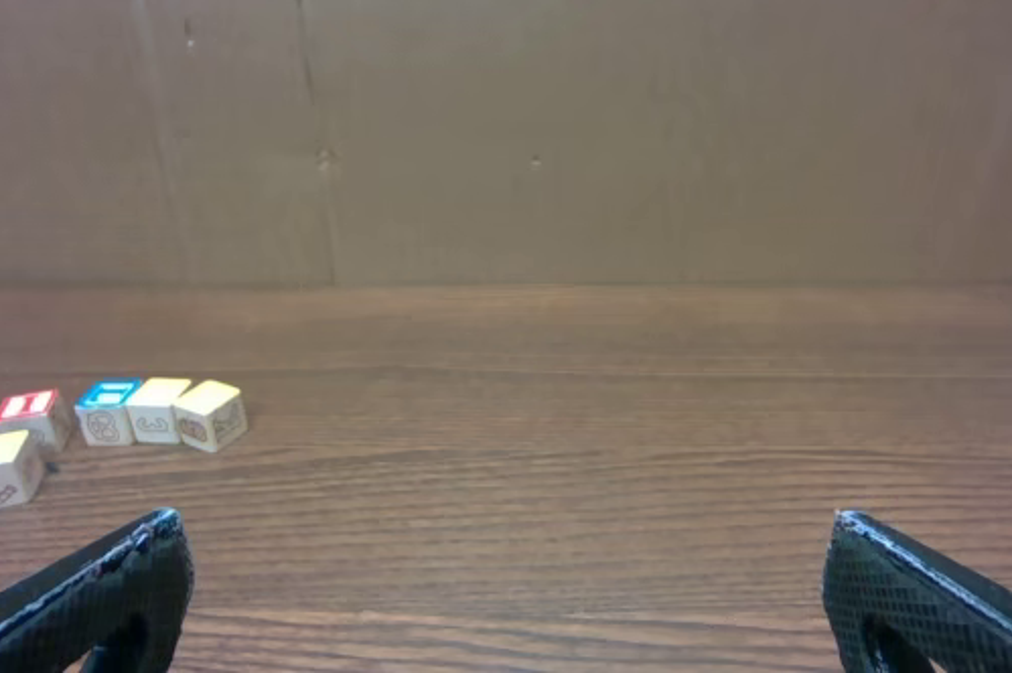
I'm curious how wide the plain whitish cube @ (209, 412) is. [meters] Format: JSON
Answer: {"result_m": 0.040}
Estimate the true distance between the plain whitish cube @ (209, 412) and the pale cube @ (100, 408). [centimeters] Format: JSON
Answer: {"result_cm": 7.2}
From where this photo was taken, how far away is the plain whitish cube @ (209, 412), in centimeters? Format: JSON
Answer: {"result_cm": 40.0}
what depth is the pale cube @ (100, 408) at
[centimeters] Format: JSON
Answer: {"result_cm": 40.7}
